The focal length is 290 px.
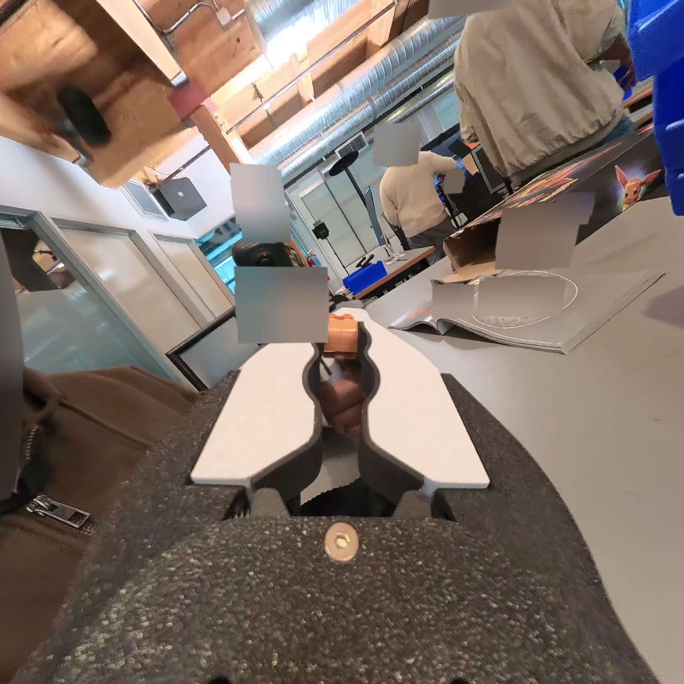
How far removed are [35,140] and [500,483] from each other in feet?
12.431

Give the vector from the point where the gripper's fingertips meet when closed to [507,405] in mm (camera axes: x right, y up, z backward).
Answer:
(131, -59, -82)

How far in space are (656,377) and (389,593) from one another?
231mm

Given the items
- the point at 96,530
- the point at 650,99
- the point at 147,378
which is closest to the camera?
the point at 96,530

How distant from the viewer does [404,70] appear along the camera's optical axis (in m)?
4.382

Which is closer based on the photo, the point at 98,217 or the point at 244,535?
the point at 244,535

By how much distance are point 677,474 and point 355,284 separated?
1.959m

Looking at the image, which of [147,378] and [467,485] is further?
[147,378]

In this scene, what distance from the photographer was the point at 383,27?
379.9cm

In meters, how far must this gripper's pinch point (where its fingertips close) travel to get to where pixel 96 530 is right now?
0.213

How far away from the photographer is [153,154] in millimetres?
2958

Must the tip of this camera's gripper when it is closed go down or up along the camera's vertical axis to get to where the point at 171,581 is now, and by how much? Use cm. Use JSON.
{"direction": "down", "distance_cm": 4.6}

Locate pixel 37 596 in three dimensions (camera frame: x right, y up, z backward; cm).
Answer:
(-16.1, -13.5, -15.2)

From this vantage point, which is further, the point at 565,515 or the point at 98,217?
the point at 98,217

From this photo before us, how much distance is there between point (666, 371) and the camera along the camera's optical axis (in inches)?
6.99

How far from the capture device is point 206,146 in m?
3.928

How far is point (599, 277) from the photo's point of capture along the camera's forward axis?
0.989 ft

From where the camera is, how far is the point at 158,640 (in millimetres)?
39

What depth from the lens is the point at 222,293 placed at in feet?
14.322

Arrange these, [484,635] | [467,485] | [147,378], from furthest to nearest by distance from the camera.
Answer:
[147,378], [467,485], [484,635]

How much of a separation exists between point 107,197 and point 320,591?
4.038 meters

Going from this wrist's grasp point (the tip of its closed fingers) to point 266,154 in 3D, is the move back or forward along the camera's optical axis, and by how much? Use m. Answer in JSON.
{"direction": "forward", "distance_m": 4.136}

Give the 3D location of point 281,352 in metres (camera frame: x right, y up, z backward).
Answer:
(-0.022, -0.004, -0.103)

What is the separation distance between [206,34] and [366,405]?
390.7 cm

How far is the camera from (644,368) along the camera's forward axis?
0.187 metres

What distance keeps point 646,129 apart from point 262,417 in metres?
0.694

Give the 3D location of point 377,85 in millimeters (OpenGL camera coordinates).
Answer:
(529, 3794, -4242)
